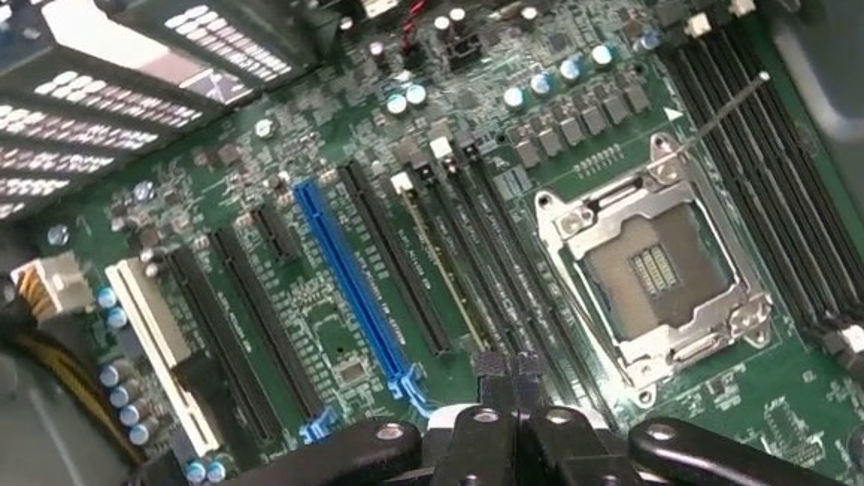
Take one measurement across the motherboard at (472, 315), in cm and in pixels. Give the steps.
Real span ≈ 30.8 cm
Opposite edges: (180, 459), (821, 145)
Apparent span = sqrt((821 - 180)^2 + (459 - 145)^2) = 714 px
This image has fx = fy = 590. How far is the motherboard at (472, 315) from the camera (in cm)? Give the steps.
Depth = focal length * real span / apparent span = 590 * 30.8 / 714 = 25.5 cm
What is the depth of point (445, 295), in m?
0.25
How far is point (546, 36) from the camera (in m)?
0.25
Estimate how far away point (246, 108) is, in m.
0.25
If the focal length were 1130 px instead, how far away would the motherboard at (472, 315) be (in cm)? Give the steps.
Depth = focal length * real span / apparent span = 1130 * 30.8 / 714 = 48.7 cm
